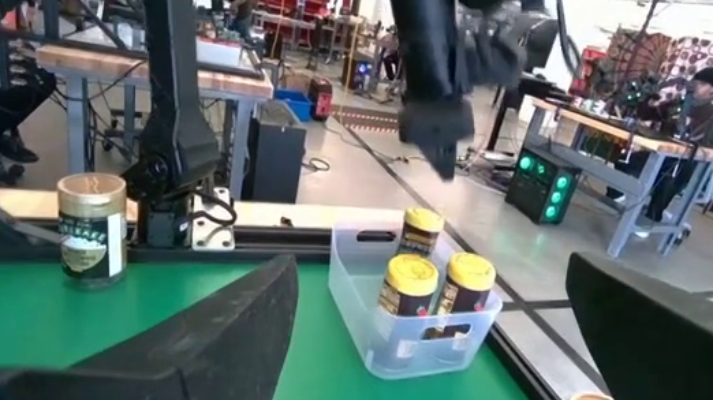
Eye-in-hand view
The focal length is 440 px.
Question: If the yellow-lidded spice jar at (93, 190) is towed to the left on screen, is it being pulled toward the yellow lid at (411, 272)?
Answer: No.

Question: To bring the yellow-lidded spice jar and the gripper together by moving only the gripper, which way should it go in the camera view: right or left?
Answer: Left.

